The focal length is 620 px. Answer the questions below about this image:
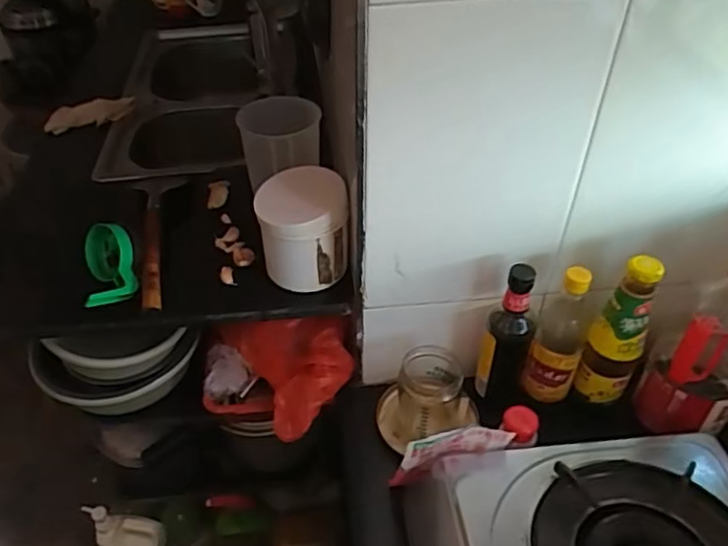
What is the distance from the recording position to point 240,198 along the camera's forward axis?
978 millimetres

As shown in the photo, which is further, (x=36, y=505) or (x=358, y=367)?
(x=36, y=505)

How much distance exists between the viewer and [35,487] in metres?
1.39

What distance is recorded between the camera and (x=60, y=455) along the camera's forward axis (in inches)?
56.08

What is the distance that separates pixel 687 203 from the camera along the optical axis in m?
0.78

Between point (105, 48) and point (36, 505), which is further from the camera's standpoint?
point (105, 48)

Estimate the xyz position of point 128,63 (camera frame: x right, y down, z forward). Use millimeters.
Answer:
(-607, -539, 1549)

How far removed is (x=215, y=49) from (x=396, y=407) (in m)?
0.94

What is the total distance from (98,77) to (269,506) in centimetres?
118.1

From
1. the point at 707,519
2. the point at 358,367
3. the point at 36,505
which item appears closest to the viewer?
the point at 707,519

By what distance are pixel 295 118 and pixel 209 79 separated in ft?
2.40

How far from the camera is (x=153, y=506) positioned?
123.9 cm

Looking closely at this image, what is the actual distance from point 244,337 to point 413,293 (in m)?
0.28

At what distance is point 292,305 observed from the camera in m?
0.84

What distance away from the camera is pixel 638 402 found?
2.721 ft

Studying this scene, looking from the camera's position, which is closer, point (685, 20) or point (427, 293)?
point (685, 20)

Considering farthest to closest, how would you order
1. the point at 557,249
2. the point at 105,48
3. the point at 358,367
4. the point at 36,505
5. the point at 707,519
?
the point at 105,48
the point at 36,505
the point at 358,367
the point at 557,249
the point at 707,519

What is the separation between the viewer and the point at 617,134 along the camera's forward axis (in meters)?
0.72

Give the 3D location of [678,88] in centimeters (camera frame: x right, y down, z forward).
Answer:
(33.2, -19.6, 68.4)

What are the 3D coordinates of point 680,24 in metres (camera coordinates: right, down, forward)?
(0.304, -0.240, 0.621)

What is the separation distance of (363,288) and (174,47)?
36.46 inches

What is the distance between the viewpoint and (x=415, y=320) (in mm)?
856

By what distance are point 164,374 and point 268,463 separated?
0.35 m
